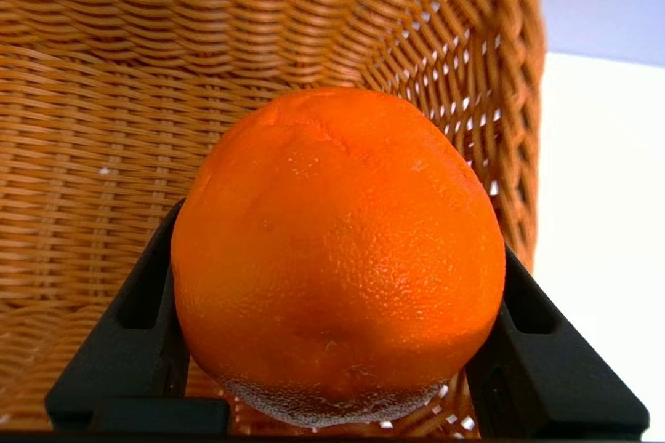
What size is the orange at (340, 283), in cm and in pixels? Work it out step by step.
Real size ≈ 6.6 cm
Edges: (321, 89), (354, 421)
Size in pixels = √((354 − 321)² + (421 − 89)²) = 334 px
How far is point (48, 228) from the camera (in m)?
0.182
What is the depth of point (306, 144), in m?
0.071
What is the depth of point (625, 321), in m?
0.230
